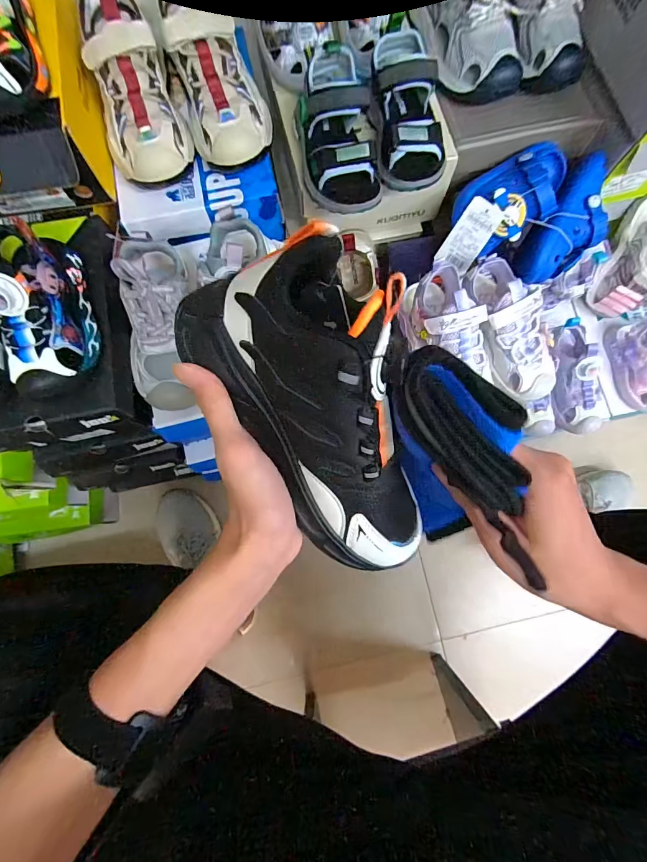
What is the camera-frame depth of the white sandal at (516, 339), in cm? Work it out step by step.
Opposite edges: (492, 256), (536, 401)
True size across the view ≈ 18.7 cm
Size in the image = √((536 − 492)² + (401 − 256)²) = 152 px
Focal length ≈ 390 px
Distance = focal length × true size / size in the image = 390 × 18.7 / 152 = 48.0 cm
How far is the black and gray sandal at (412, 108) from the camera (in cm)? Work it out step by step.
Opposite edges: (401, 27), (415, 190)
True size across the view ≈ 19.1 cm
Size in the image = √((415 − 401)² + (190 − 27)²) = 164 px
Distance = focal length × true size / size in the image = 390 × 19.1 / 164 = 45.4 cm
